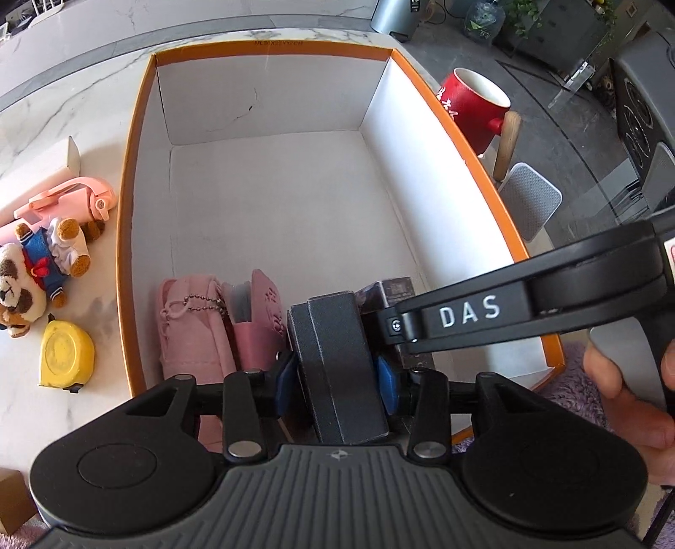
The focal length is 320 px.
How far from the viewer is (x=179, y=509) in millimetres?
38

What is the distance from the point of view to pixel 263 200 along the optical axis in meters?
0.270

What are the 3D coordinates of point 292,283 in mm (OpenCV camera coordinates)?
(-36, 1, 248)

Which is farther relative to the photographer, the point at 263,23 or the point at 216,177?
the point at 263,23

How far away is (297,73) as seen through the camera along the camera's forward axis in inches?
9.55

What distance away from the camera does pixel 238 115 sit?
0.872 ft

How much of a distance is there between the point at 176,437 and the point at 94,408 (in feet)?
0.650

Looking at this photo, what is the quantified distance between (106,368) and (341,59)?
0.332 m

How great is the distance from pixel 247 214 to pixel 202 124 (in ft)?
0.356

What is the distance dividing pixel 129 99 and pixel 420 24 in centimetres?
215.5

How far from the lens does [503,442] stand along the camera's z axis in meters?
0.056

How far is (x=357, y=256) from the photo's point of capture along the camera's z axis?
0.272 metres

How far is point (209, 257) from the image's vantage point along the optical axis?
238mm

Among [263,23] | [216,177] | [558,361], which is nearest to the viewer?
[558,361]

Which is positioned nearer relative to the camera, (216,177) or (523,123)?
(216,177)

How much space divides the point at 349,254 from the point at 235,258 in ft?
0.314

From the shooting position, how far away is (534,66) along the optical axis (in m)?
1.961

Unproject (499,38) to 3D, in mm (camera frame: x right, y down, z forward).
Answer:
(1315, -1982, 1720)

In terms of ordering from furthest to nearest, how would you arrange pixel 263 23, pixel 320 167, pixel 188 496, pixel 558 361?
pixel 263 23 → pixel 320 167 → pixel 558 361 → pixel 188 496

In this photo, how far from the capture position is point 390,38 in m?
0.487

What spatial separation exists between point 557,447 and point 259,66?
1.000ft

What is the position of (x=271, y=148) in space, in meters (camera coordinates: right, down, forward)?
(-0.067, -0.137, 0.297)
